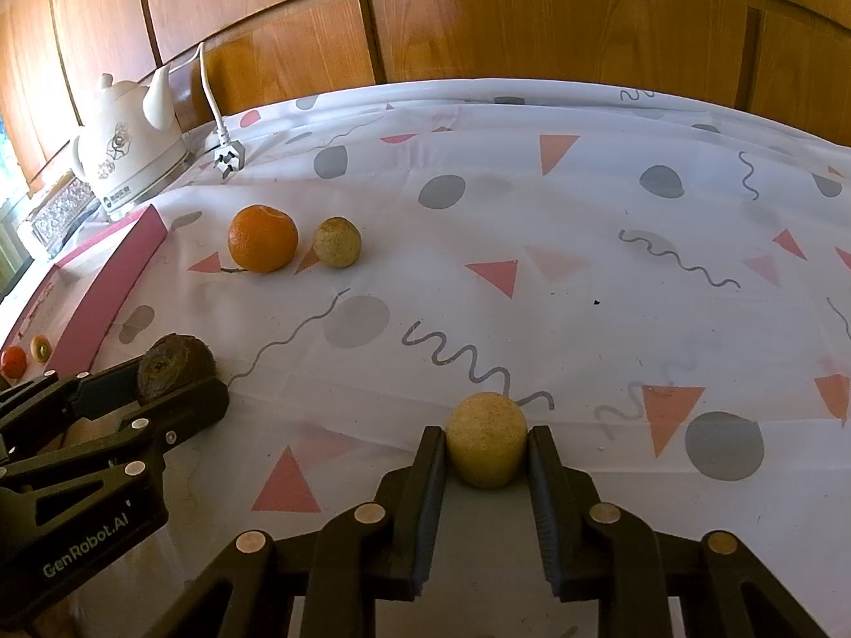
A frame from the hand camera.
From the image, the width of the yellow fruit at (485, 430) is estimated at 2.3cm.
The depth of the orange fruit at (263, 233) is 17.6cm.
